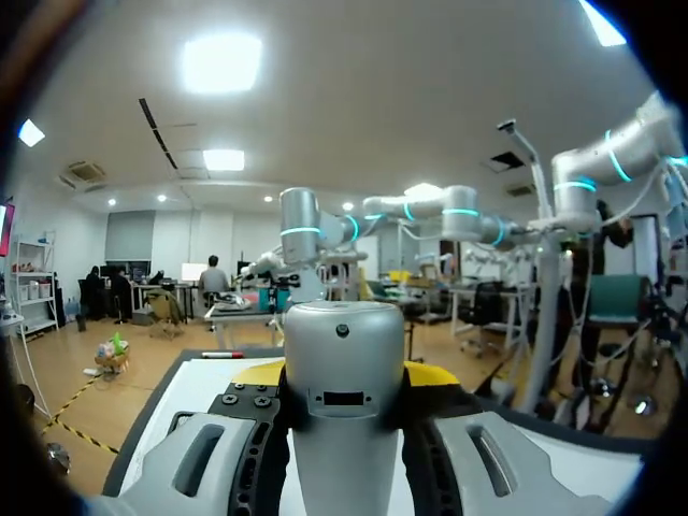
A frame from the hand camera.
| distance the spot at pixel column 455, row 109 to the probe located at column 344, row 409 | 2.5 m |
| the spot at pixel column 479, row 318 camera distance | 2.4 m |
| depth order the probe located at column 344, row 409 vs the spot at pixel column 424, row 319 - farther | The spot at pixel column 424, row 319 |
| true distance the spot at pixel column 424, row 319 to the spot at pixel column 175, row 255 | 5.3 m |
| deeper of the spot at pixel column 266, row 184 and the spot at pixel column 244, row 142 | The spot at pixel column 266, row 184 |
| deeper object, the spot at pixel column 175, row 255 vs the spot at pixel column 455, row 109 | The spot at pixel column 175, row 255 |
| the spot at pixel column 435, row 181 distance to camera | 3.6 m |
